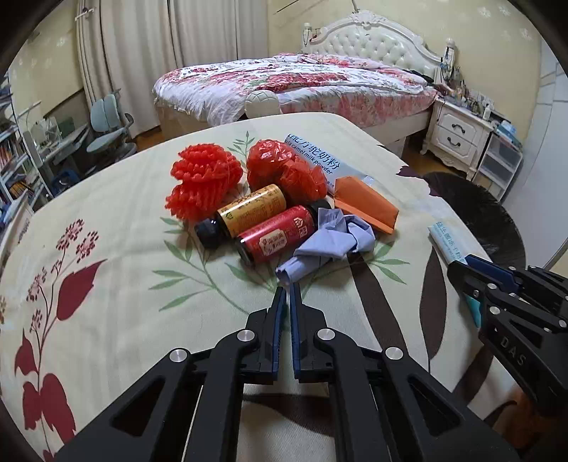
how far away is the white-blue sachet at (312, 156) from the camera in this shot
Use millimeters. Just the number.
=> 193
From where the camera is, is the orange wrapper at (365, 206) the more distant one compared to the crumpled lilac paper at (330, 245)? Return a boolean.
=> True
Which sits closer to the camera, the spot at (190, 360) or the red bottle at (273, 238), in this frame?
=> spot at (190, 360)
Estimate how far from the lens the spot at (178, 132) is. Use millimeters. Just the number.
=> 1325
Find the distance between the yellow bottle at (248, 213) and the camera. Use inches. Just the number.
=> 5.8
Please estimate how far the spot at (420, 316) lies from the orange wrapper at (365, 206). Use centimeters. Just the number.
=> 9.1
